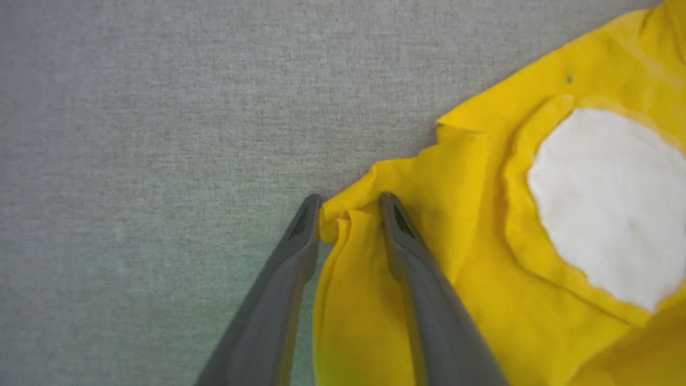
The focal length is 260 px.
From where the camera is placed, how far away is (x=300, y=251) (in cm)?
7.6

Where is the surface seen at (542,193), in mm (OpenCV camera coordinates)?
(75, 4, 96)

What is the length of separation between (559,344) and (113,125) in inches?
7.30

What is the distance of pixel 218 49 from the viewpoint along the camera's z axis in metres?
0.096

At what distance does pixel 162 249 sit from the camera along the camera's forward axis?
0.094 metres

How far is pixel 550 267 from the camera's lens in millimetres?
95

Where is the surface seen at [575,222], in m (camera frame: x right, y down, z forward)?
(0.088, 0.015, 0.096)

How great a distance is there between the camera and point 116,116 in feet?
0.314

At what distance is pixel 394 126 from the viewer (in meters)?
0.093

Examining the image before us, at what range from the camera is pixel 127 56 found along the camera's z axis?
0.097 meters

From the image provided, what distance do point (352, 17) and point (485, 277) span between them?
0.109 meters

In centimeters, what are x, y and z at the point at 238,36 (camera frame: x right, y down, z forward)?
(-3.9, -5.5, 9.6)

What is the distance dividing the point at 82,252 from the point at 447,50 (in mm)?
156

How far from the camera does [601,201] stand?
0.096m

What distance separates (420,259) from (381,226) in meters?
0.025

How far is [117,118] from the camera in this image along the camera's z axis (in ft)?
0.313

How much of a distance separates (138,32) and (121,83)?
0.021 metres

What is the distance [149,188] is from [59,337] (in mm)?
71
